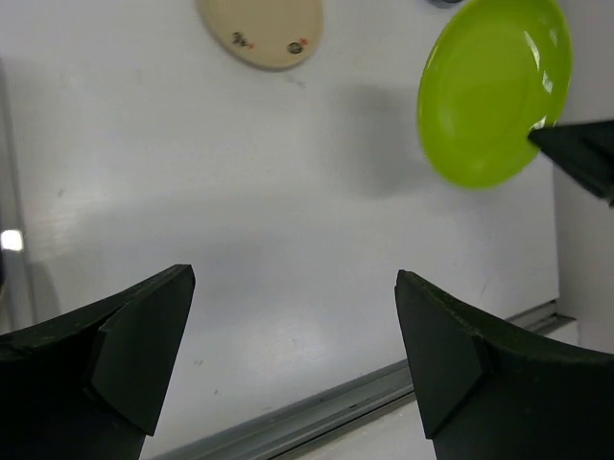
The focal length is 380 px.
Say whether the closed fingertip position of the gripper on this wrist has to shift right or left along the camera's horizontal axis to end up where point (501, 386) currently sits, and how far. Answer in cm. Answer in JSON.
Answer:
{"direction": "right", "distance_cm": 4.1}

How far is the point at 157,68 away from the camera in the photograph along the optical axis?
0.374m

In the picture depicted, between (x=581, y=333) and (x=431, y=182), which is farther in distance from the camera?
(x=581, y=333)

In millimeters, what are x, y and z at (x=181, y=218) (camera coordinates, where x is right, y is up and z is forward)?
(-129, 16, 387)

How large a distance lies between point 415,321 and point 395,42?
1.674 ft

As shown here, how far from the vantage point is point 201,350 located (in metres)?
0.398

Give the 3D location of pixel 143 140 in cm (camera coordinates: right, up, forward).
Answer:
(-16.1, 9.2, 36.8)

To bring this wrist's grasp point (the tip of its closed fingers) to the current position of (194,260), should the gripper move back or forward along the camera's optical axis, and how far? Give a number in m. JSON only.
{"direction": "forward", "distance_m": 0.244}

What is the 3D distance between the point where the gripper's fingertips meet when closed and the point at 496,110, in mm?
270

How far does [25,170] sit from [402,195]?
1.425ft

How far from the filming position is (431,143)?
29.3 centimetres

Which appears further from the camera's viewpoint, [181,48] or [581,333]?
[581,333]

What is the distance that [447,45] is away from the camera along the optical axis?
0.907 feet

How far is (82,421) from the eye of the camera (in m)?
0.079

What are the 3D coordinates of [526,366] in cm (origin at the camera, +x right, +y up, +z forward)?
(3.5, -2.2, 6.0)

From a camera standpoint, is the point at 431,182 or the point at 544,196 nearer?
the point at 431,182

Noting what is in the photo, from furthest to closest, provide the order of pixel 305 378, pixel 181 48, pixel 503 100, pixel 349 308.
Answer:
pixel 349 308
pixel 305 378
pixel 181 48
pixel 503 100

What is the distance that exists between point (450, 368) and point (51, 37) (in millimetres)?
410

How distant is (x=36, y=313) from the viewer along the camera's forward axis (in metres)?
0.327

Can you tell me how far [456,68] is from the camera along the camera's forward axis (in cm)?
29.1

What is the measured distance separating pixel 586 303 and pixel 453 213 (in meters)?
0.404

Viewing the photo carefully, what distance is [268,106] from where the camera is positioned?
432mm

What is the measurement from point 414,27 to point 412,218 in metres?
0.278

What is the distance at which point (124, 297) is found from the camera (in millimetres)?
105

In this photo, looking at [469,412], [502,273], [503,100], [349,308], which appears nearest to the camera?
[469,412]

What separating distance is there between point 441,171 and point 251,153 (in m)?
0.213

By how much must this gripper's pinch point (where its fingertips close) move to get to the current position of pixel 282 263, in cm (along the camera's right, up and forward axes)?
(-2.3, -1.8, 29.4)
